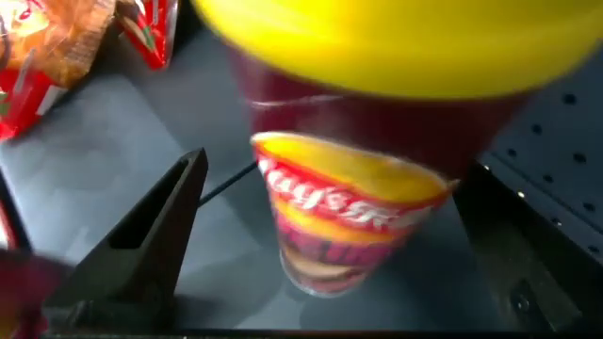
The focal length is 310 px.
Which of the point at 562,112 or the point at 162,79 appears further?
the point at 162,79

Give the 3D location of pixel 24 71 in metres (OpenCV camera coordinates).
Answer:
(-0.244, -0.089, 0.272)

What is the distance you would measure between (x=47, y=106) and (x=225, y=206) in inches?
8.31

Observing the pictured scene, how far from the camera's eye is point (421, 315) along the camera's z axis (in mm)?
206

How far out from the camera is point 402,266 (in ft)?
0.728

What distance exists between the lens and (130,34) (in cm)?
31.3

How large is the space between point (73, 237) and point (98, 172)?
56 mm

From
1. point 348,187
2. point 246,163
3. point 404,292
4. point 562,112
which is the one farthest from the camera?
point 246,163

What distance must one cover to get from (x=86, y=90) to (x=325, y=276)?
1.016 feet

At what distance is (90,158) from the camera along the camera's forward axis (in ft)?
0.882

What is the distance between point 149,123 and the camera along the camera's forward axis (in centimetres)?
28.8

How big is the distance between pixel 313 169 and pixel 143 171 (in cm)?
24.2

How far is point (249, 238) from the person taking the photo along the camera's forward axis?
9.16 inches

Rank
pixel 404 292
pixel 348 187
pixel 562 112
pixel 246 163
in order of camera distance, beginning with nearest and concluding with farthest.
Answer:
1. pixel 348 187
2. pixel 562 112
3. pixel 404 292
4. pixel 246 163

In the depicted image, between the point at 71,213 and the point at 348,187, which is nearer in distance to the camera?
the point at 348,187

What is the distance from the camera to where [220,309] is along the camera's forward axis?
8.23 inches

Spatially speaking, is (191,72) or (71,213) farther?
(191,72)

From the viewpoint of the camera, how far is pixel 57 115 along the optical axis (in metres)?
0.293

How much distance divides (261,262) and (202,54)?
0.770 ft

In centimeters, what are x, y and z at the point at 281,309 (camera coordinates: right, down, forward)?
(-1.4, 9.2, 20.9)

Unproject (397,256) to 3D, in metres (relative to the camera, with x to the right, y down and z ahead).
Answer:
(0.068, 0.062, 0.225)

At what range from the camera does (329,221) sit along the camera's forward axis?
0.079 m

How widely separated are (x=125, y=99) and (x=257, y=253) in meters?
0.207
